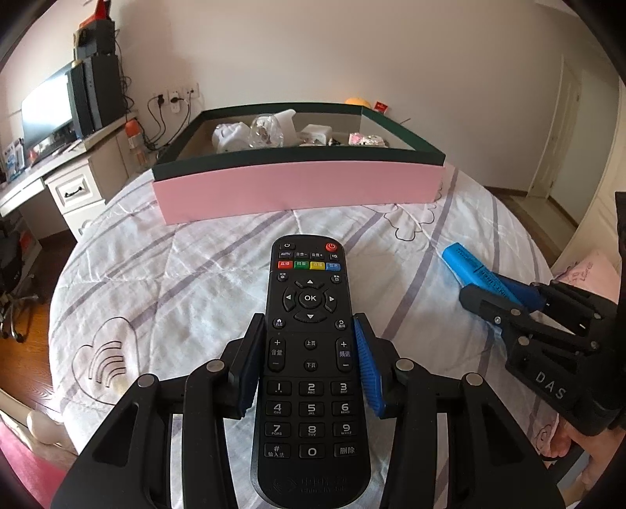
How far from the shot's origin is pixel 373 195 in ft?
0.709

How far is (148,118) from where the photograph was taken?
0.909m

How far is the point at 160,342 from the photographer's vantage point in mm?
115

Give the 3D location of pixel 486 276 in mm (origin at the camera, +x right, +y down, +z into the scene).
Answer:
(124, 13, 133)

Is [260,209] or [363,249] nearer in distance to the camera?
[363,249]

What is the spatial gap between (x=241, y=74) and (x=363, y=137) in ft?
3.448

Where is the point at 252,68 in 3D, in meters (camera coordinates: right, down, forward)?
(-0.268, -0.934, 0.904)

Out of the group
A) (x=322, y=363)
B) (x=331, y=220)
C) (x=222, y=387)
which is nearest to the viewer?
(x=222, y=387)

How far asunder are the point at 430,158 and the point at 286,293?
7.52 inches

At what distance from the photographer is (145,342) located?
113mm

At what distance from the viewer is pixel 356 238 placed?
18.7 centimetres

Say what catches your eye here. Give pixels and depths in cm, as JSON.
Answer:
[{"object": "remote", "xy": [311, 372], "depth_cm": 9.0}]

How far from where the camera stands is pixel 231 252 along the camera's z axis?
16.9 cm

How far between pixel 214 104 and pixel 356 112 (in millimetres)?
995

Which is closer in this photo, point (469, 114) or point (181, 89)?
point (181, 89)

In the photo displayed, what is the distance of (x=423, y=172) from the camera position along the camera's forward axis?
0.206 metres

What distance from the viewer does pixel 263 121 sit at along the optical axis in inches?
8.29

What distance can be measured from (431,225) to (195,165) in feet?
0.696
